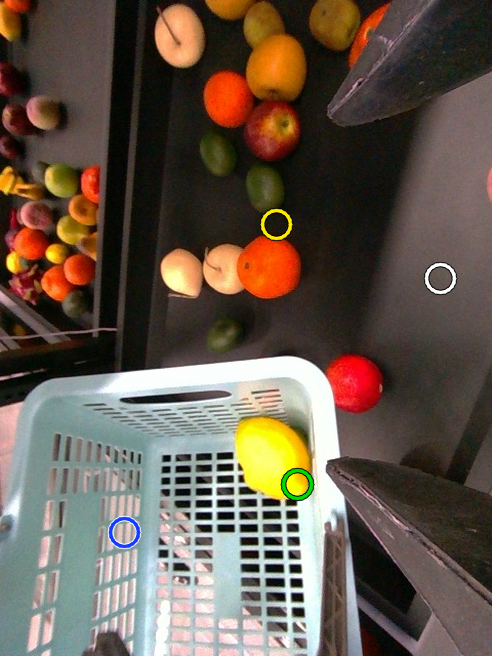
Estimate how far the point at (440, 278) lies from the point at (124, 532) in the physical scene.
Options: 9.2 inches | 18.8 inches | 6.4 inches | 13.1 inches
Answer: 18.8 inches
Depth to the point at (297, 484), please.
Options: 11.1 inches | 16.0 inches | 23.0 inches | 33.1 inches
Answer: 16.0 inches
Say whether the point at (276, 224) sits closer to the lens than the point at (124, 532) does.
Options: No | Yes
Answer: No
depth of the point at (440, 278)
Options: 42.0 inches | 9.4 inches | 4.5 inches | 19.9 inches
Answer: 19.9 inches
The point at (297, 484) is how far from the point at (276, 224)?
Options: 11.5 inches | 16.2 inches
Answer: 16.2 inches
